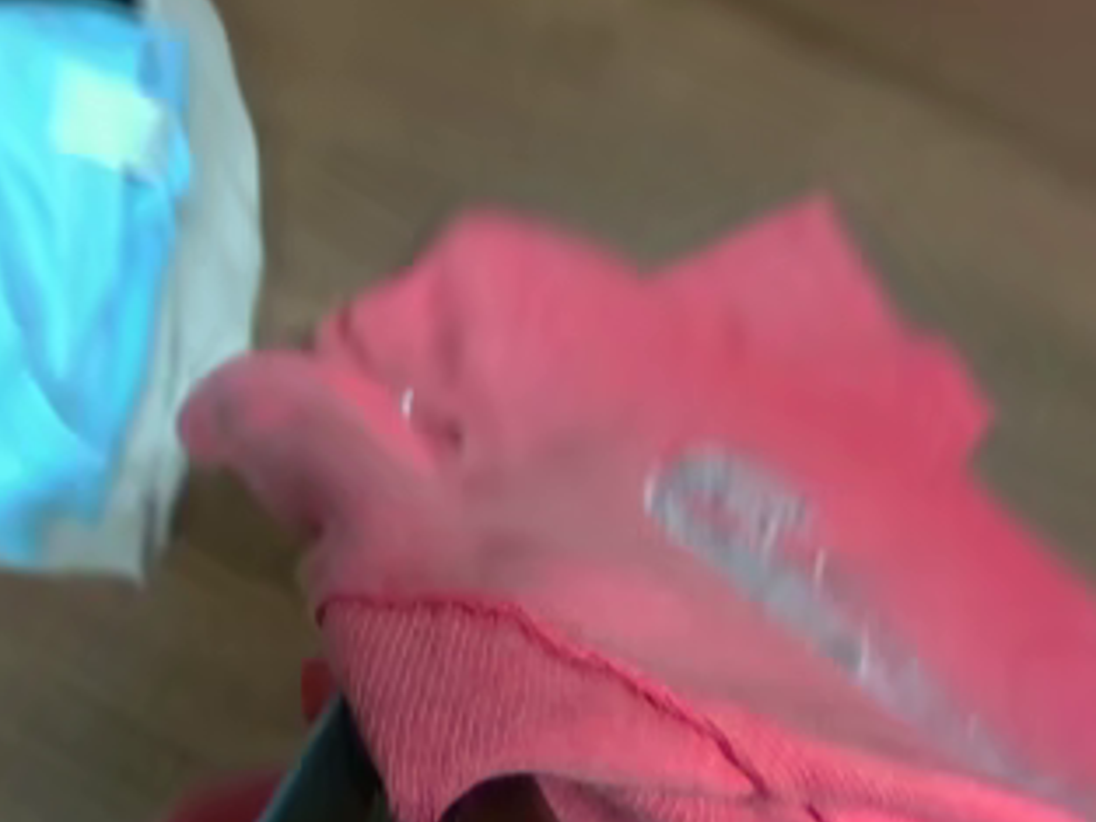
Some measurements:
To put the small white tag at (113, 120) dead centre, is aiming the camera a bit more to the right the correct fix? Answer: No.
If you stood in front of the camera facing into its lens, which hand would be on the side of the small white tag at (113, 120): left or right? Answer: Right.
